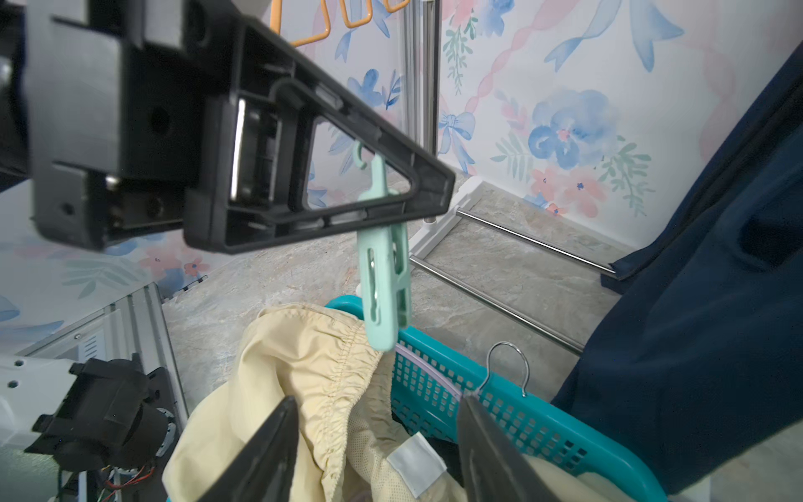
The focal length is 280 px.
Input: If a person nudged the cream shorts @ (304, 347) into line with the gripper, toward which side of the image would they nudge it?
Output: Right
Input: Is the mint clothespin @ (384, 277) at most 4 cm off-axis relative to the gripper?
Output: Yes
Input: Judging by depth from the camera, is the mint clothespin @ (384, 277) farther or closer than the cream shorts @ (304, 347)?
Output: Closer
